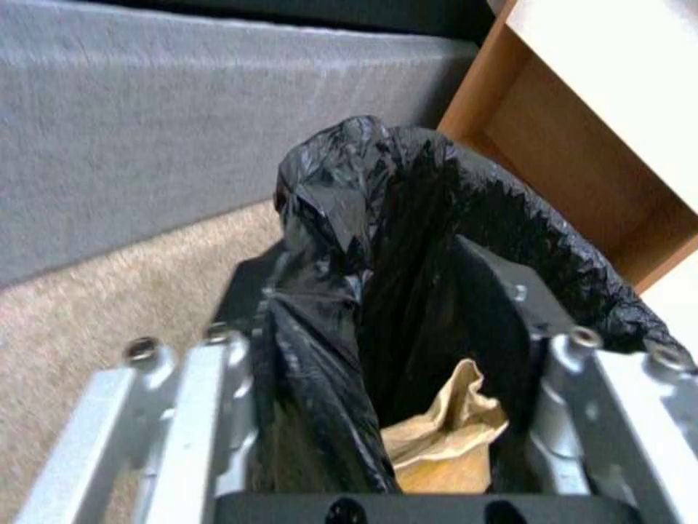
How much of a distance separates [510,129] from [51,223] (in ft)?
3.116

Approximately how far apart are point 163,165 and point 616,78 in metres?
0.619

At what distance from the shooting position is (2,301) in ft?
1.005

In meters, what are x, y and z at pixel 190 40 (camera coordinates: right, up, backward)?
(-0.141, 0.148, -0.314)

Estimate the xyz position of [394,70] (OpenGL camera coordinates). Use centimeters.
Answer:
(7.5, 23.2, -57.6)

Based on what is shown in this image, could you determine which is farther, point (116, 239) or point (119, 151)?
point (116, 239)

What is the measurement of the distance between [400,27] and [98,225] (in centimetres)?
48.9

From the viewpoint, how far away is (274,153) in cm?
47.0

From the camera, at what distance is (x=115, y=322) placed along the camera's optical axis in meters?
0.344

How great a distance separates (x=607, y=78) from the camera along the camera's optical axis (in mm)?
526

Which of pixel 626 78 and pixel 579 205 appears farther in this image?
pixel 579 205

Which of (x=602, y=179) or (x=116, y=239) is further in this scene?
(x=602, y=179)

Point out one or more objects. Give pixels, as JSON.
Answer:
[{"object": "tan paper bag", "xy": [444, 436]}]

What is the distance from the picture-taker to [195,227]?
442 millimetres

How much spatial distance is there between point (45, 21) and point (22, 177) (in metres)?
0.089

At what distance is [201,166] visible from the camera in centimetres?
38.9

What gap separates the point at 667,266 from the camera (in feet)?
1.737

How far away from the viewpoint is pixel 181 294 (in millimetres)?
391
